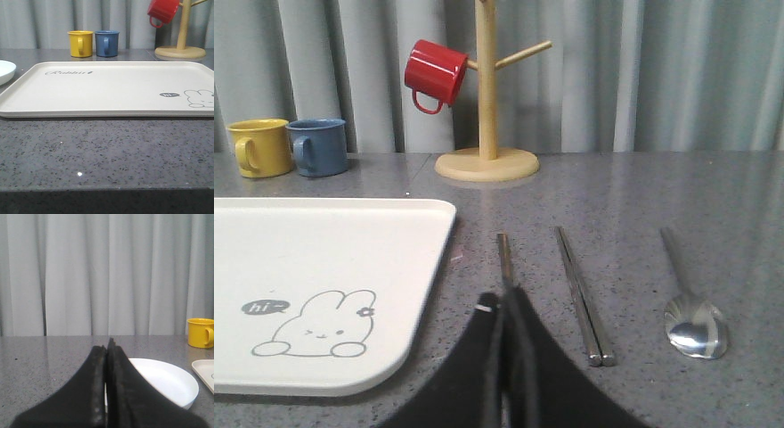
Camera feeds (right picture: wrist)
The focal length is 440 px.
My fingers vs the tray located at (313,269): how far apart, left to right? Give it in centimeters. Reply in plain English.
15.1 centimetres left to line up with the tray located at (313,269).
left/right distance from the fingertips to the chopsticks located at (579,295)
Give it in centimeters. Reply in plain English.
That's 5.4 centimetres right.
How far off are the gripper fingertips from the fork located at (504,254)? Give it in centimeters. Reply in plain English.
The gap is 25.6 centimetres.
